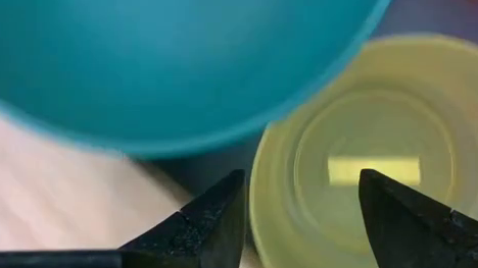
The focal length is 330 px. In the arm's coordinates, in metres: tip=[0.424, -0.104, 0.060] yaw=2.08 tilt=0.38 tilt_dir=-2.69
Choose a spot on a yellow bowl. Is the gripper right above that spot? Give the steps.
Yellow bowl: at (409, 161)
Going straight down, the gripper lands at: (295, 173)
Error right in the image ≈ 0.049 m
Error up in the image ≈ 0.004 m
Image right, in the arm's axes = (cos(yaw), sin(yaw)) = (cos(2.08), sin(2.08)) = (-0.487, 0.873)
Image up, in the arm's axes = (-sin(yaw), cos(yaw)) = (-0.873, -0.487)
Move = error right × image right + error up × image up = 0.049 × (-0.487, 0.873) + 0.004 × (-0.873, -0.487) = (-0.027, 0.041) m
New position = tip + move = (0.424, -0.104) + (-0.027, 0.041) = (0.397, -0.063) m
Distance to move = √((-0.027)² + 0.041²) = 0.049 m
Lined up (within 0.02 m)? 0.049 ≥ 0.02, so no
